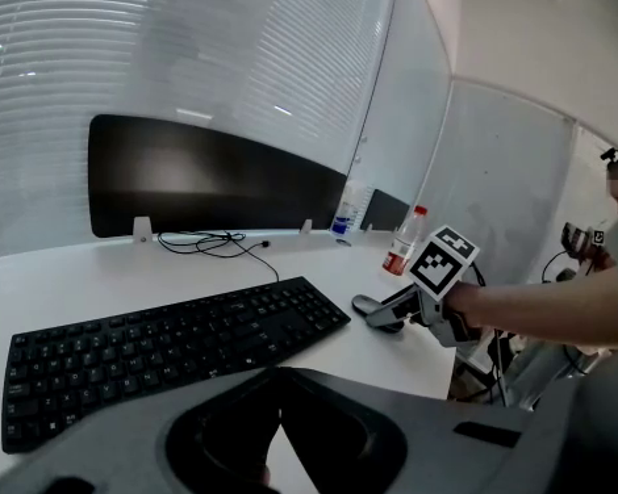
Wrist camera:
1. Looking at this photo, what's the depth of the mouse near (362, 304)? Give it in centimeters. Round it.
37 centimeters
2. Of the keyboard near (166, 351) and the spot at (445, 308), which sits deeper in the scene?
the spot at (445, 308)
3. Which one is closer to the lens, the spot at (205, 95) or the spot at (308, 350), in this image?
the spot at (308, 350)
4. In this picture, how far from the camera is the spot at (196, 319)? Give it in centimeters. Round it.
20 centimeters
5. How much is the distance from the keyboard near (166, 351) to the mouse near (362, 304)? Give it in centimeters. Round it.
33 centimeters
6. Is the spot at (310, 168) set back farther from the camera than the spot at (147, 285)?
yep
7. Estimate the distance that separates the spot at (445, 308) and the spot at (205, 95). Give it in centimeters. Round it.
61 centimeters
